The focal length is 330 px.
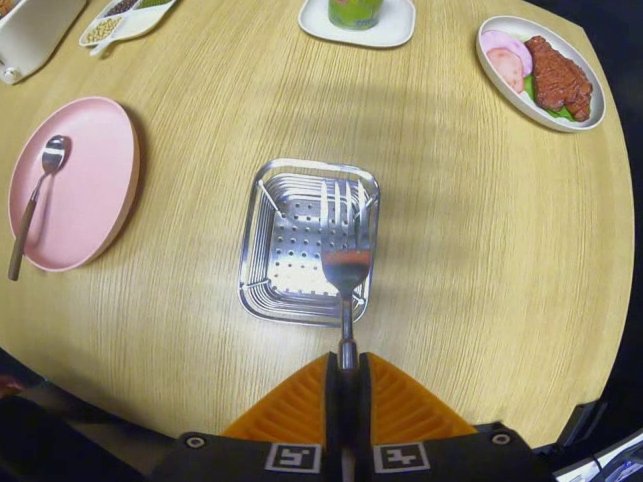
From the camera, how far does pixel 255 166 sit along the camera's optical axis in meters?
0.285

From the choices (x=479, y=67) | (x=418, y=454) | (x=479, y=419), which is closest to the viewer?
(x=418, y=454)

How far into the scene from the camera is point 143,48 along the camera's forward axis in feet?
0.984

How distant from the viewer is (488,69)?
0.863ft

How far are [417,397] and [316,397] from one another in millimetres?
36

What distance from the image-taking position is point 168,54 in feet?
0.978

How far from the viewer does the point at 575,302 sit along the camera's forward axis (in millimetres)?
268

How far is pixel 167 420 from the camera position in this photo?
0.268 m

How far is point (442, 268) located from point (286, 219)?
144mm

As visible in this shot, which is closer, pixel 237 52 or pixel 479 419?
pixel 479 419

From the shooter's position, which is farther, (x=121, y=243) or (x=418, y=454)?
(x=121, y=243)

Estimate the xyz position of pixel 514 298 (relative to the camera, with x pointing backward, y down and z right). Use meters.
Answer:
(-0.272, 0.066, 0.183)

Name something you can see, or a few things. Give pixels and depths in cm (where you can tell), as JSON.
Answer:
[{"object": "pink plate", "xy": [96, 181], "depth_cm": 27.5}, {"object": "spoon", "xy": [25, 225]}, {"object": "metal fork", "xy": [346, 251]}, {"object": "white toaster", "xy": [27, 27]}, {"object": "divided dish", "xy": [133, 12]}, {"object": "white coaster", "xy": [391, 29], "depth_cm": 29.0}]

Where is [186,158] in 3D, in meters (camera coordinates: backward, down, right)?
(-0.287, -0.088, -0.131)

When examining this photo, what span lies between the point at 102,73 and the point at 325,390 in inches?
18.07

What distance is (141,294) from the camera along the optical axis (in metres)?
0.277

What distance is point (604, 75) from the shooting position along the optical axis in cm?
28.1

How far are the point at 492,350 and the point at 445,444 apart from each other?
9.78 inches
